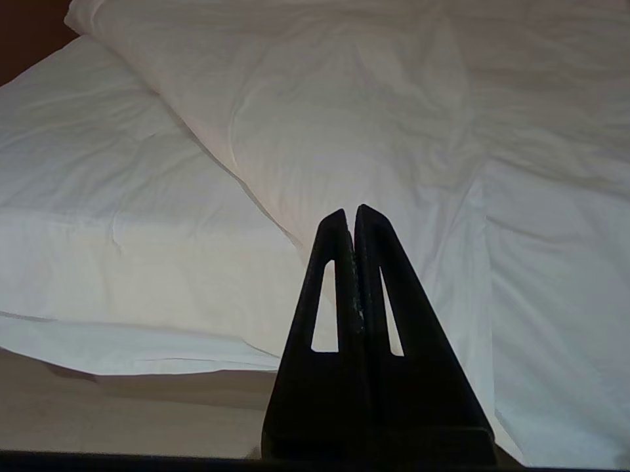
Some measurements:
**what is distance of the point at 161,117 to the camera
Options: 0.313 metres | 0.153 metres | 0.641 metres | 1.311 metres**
0.641 metres

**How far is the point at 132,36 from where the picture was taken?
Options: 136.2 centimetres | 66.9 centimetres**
66.9 centimetres

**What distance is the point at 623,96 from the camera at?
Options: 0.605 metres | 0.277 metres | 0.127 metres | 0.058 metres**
0.605 metres

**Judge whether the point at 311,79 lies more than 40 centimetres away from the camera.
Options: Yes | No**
Yes

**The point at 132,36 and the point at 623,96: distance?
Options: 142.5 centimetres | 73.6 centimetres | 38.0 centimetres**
73.6 centimetres

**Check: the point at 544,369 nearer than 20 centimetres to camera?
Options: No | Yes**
No

